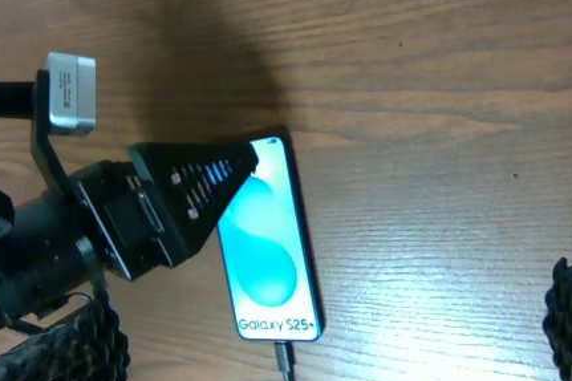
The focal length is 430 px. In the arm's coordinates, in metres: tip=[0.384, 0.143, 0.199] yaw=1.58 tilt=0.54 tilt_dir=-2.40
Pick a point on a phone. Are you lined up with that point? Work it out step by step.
Phone: at (263, 234)
Spot straight below the gripper: (438, 209)
Offset right in the picture ≈ -0.128 m
Offset up in the picture ≈ -0.025 m
Picture right, in the arm's axes = (cos(yaw), sin(yaw)) = (cos(1.58), sin(1.58)) = (-0.009, 1.000)
Picture up, in the arm's axes = (-sin(yaw), cos(yaw)) = (-1.000, -0.009)
Move = offset right * picture right + offset up * picture up = -0.128 * (-0.009, 1.000) + (-0.025) * (-1.000, -0.009) = (0.026, -0.128) m
New position = tip + move = (0.384, 0.143) + (0.026, -0.128) = (0.410, 0.015) m
Distance to move = sqrt(0.026^2 + (-0.128)^2) = 0.131 m
Lined up (within 0.02 m)? 0.131 >= 0.02, so no
